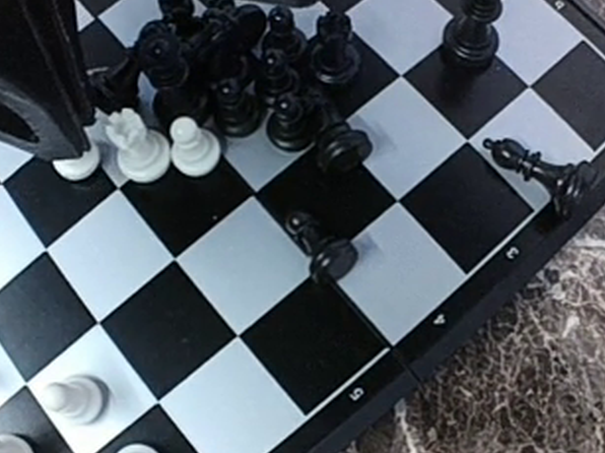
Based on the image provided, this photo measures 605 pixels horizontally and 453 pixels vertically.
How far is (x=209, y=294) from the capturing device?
0.205 metres

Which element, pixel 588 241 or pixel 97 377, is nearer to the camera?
pixel 97 377

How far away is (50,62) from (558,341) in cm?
17.7

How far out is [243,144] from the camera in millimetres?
219

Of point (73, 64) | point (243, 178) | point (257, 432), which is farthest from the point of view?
point (243, 178)

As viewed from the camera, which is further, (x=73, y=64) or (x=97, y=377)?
(x=97, y=377)

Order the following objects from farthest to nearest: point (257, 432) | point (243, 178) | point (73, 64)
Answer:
point (243, 178) > point (257, 432) > point (73, 64)

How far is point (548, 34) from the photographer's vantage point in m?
0.227

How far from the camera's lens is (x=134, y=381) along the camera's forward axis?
199 mm

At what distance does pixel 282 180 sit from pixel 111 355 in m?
0.077

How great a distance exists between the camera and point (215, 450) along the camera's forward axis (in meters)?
0.192

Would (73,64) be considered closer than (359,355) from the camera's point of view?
Yes

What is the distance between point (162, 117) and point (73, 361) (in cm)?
8.4

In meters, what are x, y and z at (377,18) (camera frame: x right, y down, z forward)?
(0.027, -0.073, 0.231)

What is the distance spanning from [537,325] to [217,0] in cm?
15.5

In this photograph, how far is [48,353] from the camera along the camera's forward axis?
0.202 metres

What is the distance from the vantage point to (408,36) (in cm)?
22.8

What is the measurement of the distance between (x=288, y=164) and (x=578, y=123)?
0.327 feet

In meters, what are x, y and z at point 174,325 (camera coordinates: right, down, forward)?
(-0.039, 0.030, 0.203)

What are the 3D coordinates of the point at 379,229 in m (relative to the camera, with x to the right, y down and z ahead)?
(0.024, 0.001, 0.209)

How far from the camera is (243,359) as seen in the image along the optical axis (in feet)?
0.654

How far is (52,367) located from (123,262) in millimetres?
41

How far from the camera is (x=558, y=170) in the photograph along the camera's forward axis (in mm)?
199
